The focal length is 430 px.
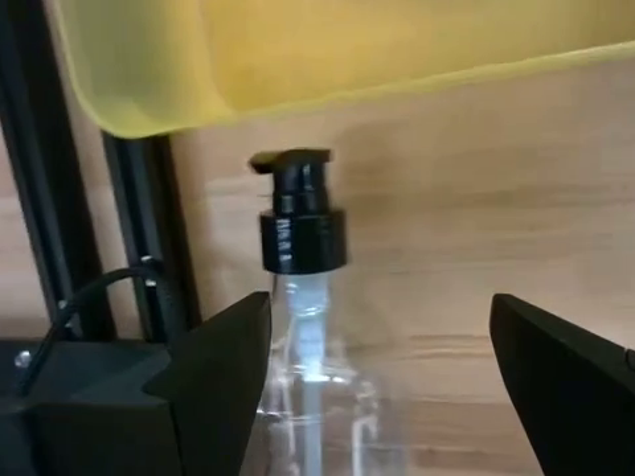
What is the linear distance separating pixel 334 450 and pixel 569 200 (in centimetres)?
15.8

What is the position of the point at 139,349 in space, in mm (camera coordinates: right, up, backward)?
(-81, -51, -201)

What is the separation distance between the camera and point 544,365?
80 millimetres

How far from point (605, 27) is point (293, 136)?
0.394ft

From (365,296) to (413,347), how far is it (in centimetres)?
3.1

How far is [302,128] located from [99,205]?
11.1 cm

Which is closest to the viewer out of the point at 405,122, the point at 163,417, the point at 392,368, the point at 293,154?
the point at 163,417

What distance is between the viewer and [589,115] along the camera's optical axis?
0.145 m

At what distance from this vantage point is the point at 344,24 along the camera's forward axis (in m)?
0.165

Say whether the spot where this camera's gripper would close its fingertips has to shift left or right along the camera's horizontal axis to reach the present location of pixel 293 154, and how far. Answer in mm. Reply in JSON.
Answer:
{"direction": "left", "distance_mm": 26}

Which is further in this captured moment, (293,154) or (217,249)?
(217,249)

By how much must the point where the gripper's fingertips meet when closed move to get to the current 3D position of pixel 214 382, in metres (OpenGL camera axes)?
(-0.035, -0.004, 0.037)

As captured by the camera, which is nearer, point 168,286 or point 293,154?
point 293,154

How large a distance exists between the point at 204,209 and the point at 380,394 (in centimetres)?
11.8

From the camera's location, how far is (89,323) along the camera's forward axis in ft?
0.711

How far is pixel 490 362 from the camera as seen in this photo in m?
0.176

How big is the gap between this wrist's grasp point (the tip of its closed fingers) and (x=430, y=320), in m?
0.080

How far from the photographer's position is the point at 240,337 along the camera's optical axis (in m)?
0.082

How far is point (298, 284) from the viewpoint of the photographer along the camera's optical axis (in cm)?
14.5

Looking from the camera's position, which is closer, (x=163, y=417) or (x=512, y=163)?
(x=163, y=417)

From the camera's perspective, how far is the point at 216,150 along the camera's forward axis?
19.5 cm

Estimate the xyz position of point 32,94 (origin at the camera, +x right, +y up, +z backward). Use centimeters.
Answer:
(-12.7, 6.4, -20.0)

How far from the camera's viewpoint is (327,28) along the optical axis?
0.549 ft

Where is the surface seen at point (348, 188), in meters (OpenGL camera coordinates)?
(0.013, 0.021, -0.180)

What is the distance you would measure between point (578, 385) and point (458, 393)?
12.3cm

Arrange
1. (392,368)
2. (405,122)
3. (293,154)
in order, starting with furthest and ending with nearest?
(392,368) → (405,122) → (293,154)

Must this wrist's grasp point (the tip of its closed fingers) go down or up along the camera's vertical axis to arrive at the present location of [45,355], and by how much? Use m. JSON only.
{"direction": "down", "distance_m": 0.037}
